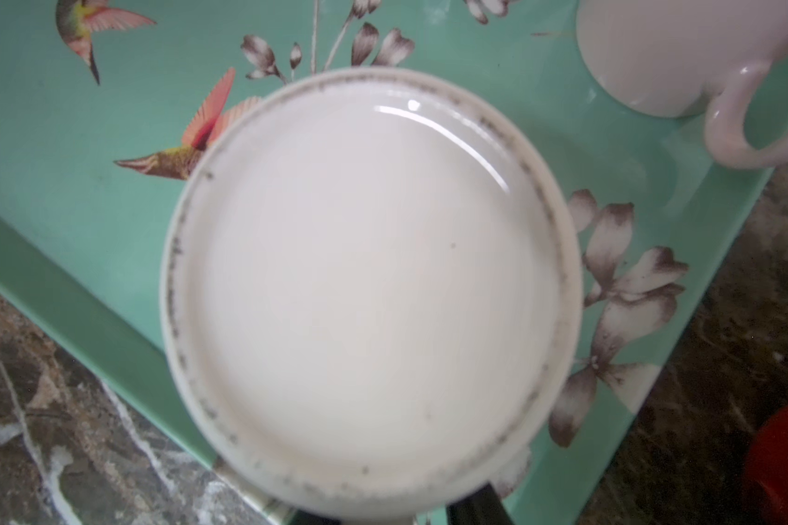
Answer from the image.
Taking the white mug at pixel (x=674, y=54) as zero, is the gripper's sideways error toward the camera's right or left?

left

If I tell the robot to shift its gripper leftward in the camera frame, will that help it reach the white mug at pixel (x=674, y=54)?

no

